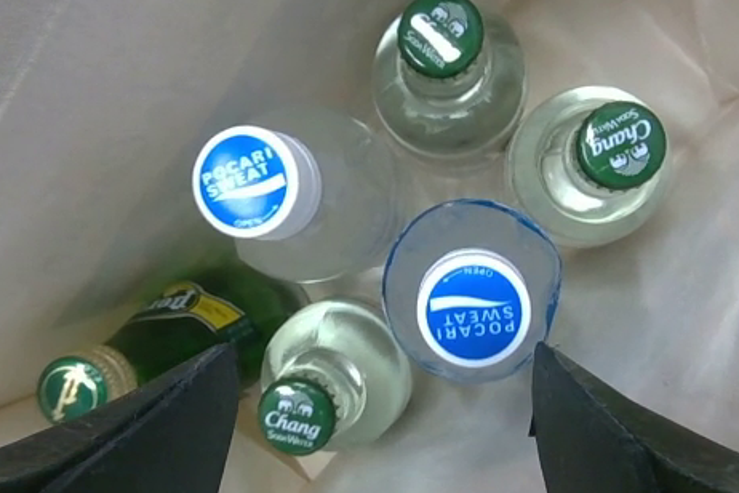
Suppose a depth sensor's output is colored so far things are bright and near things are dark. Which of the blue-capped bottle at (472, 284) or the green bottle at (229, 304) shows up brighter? The green bottle.
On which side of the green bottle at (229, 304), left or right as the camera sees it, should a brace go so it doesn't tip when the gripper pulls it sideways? Right.
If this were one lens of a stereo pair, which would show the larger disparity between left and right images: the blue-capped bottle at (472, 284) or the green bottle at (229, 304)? The blue-capped bottle.
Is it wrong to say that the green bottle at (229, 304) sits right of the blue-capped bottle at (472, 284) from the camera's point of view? Yes.
